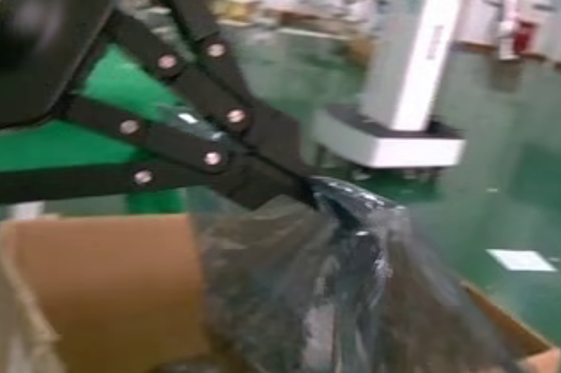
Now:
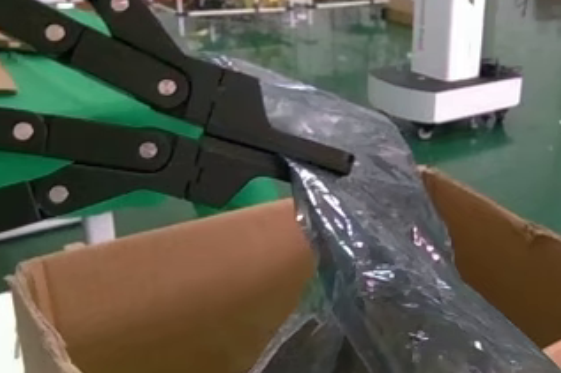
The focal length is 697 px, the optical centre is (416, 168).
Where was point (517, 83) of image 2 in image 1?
[458, 145]
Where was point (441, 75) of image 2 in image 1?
[388, 122]
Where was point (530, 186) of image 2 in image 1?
[451, 245]
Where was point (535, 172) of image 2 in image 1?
[459, 232]
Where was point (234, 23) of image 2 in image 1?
hidden
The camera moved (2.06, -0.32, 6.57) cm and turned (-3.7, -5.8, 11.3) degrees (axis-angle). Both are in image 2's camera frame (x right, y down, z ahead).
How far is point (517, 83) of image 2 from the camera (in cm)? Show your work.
In image 1: (458, 145)
Lens distortion: small
Without the rotation = (458, 145) rotated by (3.7, 5.8, -11.3) degrees = (520, 85)
Parallax in x = 520 - 517 = 3 px, too small to triangulate
Depth ≈ 340.5 cm
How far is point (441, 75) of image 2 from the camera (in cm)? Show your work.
In image 1: (388, 122)
Lens distortion: small
Without the rotation = (388, 122) rotated by (3.7, 5.8, -11.3) degrees = (445, 76)
Parallax in x = 445 - 441 = 4 px, too small to triangulate
Depth ≈ 315.9 cm
